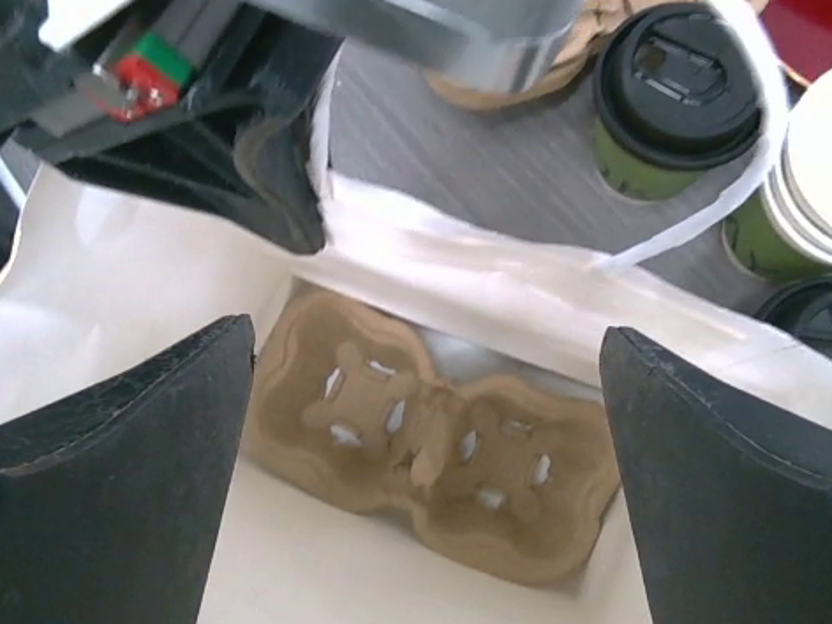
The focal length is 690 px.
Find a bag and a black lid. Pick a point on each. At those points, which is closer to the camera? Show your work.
Bag: pixel (29, 341), depth ≈ 18.8 cm
Black lid: pixel (674, 87), depth ≈ 33.2 cm
Comparison: 18.8 < 33.2
Closer: bag
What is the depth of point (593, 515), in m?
0.373
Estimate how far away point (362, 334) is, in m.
0.400
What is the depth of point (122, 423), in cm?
9.0
